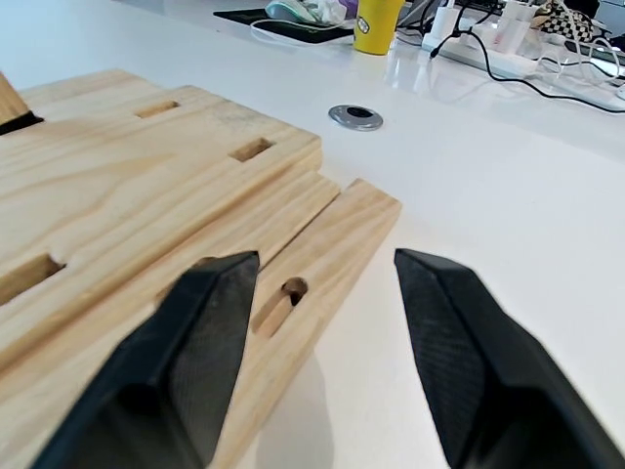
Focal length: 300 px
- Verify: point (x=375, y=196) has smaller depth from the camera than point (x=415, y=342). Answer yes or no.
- no
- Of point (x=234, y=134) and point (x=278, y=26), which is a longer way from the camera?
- point (x=278, y=26)
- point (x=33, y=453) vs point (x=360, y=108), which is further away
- point (x=360, y=108)
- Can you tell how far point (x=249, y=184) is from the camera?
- 168 mm
